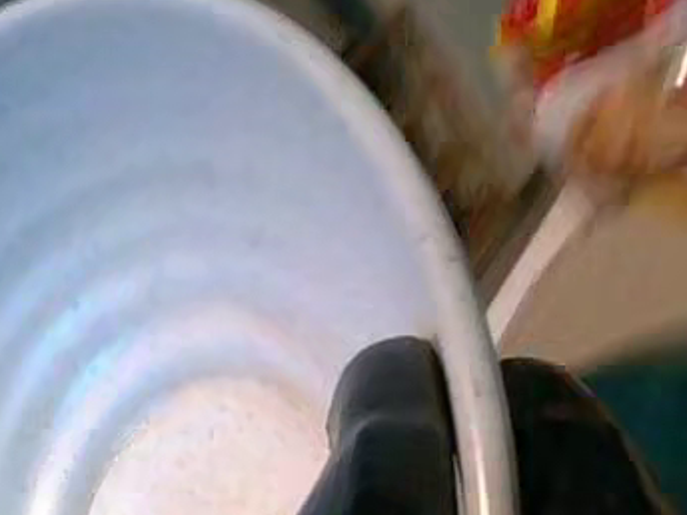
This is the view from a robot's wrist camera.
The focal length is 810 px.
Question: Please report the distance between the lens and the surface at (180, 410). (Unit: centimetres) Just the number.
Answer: 14.6

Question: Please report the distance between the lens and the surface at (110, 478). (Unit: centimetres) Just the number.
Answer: 15.2

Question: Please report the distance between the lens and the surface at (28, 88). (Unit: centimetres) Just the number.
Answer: 13.7

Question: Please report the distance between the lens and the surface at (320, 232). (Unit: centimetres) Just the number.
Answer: 11.9

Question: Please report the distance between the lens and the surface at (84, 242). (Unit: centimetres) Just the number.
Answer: 15.3

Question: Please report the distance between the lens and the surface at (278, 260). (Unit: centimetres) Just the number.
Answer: 13.0

